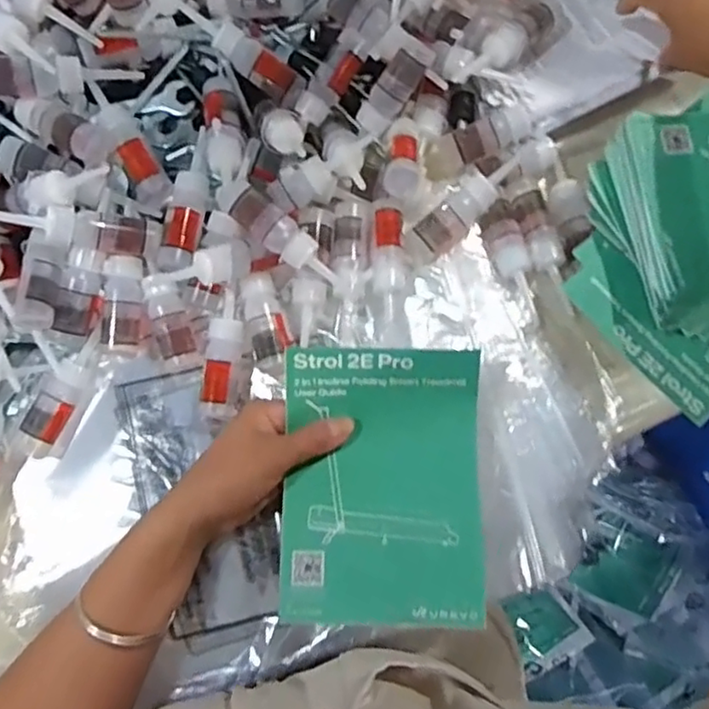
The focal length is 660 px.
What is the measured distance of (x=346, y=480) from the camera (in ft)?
1.400

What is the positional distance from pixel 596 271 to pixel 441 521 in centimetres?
20.0

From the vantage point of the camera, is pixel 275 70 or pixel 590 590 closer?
pixel 275 70

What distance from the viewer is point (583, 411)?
477 millimetres

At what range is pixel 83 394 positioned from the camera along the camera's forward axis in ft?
1.539

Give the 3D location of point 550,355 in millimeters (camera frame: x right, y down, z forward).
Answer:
(142, 1, 480)

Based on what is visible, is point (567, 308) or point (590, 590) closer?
point (567, 308)

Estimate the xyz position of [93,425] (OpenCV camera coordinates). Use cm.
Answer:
(-19.0, 5.2, 48.0)

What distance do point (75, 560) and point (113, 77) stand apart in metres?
0.352

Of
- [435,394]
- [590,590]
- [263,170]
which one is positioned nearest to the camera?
[435,394]

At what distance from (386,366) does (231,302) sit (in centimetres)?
13.0

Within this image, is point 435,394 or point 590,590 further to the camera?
point 590,590

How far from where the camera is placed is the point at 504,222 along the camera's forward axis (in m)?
0.489

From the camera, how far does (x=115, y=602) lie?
1.352ft

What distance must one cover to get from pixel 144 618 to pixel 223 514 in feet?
0.266

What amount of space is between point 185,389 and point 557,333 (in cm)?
27.9

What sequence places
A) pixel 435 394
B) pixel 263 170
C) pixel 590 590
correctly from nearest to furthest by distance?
pixel 435 394 → pixel 263 170 → pixel 590 590

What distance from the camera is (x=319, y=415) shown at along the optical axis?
1.405ft

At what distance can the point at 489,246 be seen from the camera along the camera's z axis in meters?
0.492

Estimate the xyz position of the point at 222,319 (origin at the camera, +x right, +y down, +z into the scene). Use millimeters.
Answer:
(-95, -25, 474)

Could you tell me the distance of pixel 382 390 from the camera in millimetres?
435

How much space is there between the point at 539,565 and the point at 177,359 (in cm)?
29.4

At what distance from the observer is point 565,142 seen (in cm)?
52.3
